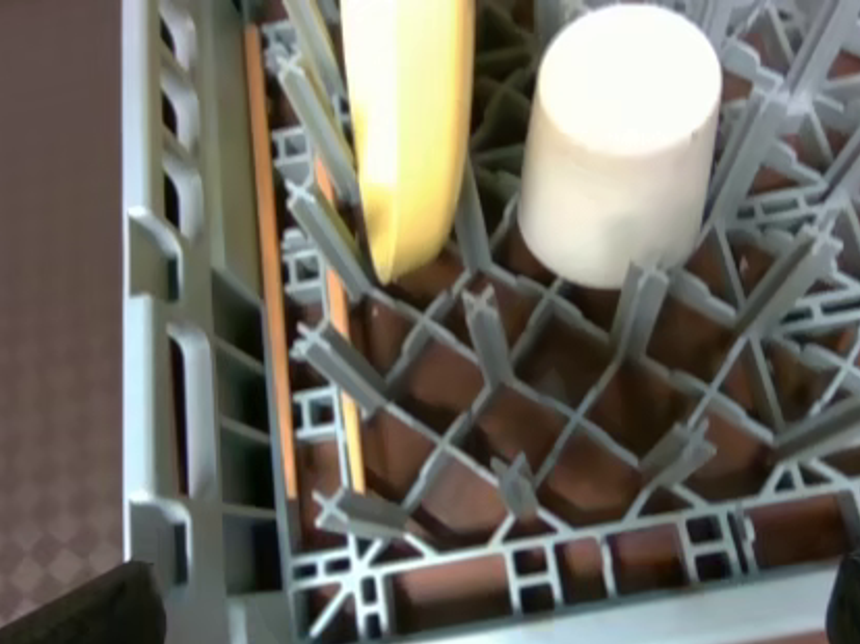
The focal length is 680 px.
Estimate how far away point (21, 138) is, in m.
0.361
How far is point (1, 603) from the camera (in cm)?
29.0
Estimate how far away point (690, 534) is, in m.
0.266
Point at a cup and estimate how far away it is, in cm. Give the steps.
Position in the image: (615, 142)
Opposite edges: (529, 133), (712, 159)
Span in the image = sqrt((712 - 529)**2 + (159 - 133)**2) = 185 px
True span ~ 6.2 cm
Distance from the camera = focal length * true span / span in the image = 680 * 6.2 / 185 = 22.8 cm
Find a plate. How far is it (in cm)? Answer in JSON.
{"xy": [395, 125], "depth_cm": 17.3}
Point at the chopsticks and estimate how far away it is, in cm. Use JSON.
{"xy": [273, 271], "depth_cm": 30.3}
